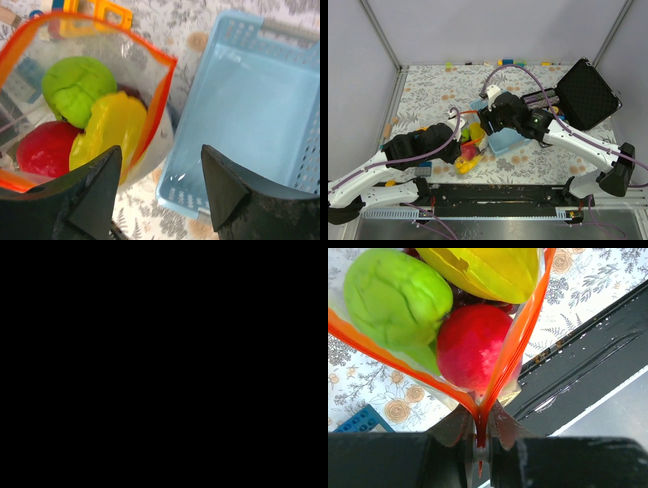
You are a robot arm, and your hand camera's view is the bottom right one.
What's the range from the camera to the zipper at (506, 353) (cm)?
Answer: 12.2
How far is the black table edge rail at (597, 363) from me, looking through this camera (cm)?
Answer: 38.4
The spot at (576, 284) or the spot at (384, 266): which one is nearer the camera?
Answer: spot at (384, 266)
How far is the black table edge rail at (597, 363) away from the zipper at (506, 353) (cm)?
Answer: 32.0
